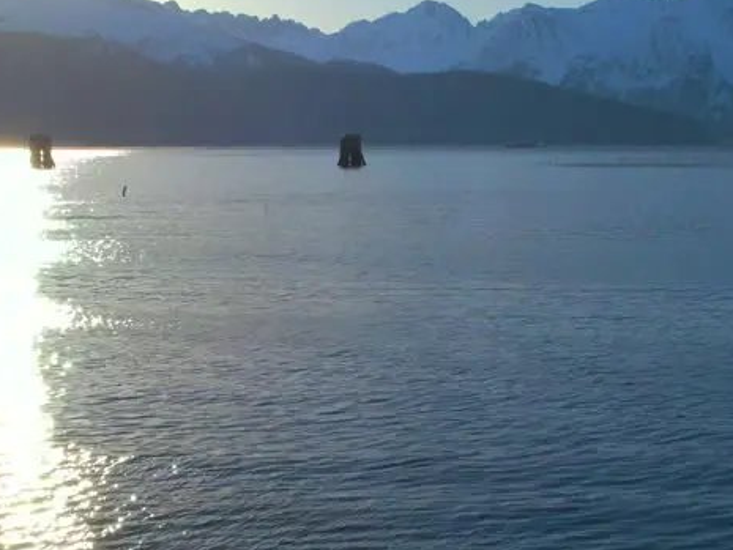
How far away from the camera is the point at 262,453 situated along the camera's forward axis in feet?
101

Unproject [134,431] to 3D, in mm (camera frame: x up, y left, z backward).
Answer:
(-3585, 5305, -33479)

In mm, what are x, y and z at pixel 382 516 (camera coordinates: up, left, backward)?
(-4287, -281, -25861)

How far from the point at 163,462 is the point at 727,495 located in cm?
1134

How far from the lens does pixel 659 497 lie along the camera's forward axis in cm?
2717

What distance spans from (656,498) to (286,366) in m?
17.2

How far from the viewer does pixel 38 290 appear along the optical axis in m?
66.5

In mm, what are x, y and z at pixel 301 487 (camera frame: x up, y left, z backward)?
(-4072, 1233, -27861)

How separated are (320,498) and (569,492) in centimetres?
472

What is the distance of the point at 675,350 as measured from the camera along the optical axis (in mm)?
45257

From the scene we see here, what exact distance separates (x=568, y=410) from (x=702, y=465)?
610 cm

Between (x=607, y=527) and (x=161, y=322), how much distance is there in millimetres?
30730

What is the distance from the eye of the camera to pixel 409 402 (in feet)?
119

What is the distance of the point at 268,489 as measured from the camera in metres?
27.8

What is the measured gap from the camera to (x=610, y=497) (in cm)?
2720

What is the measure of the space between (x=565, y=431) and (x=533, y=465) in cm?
346

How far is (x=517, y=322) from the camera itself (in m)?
52.3

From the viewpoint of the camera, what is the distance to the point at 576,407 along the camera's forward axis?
35.7 meters
